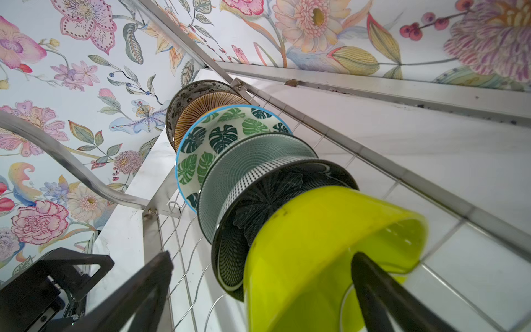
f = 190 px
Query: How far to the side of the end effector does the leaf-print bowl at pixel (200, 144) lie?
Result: left: 2.3 in
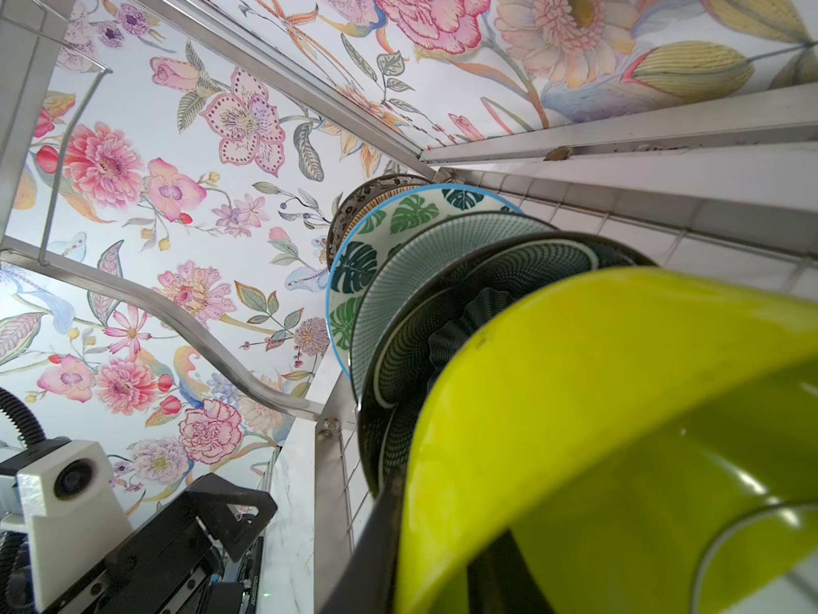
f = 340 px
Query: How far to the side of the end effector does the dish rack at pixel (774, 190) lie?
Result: right: 5.6 in
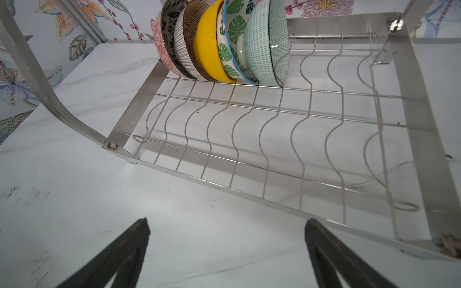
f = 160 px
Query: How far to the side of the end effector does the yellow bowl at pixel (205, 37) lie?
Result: left: 1.1 in
